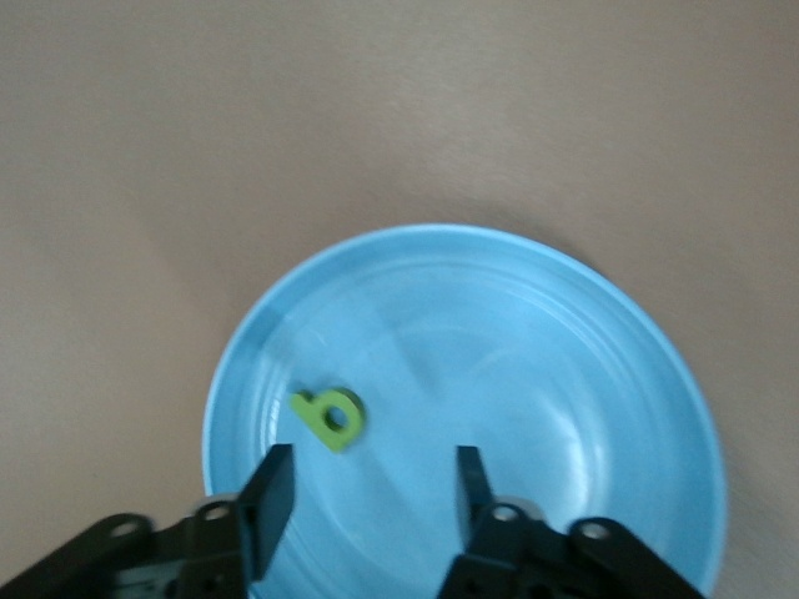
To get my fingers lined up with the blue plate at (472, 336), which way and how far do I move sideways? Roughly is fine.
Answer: 4 centimetres to the right
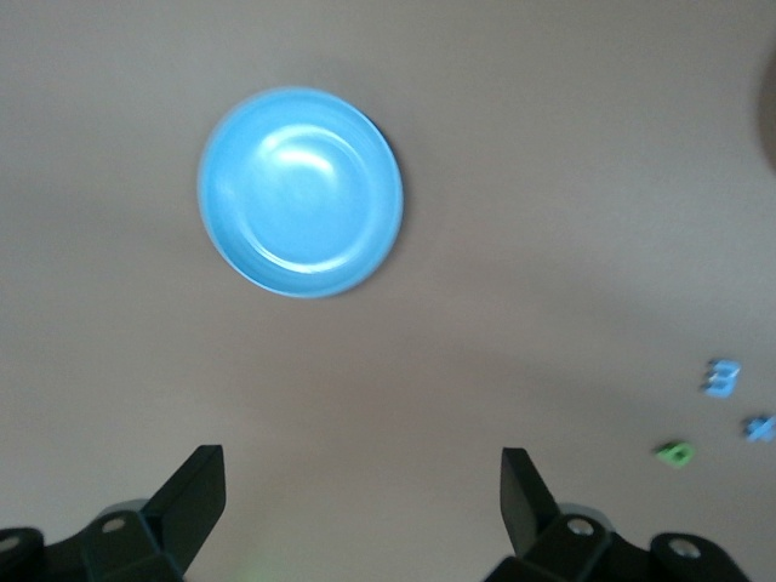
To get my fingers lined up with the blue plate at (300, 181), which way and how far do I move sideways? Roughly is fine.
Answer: 8 centimetres to the left
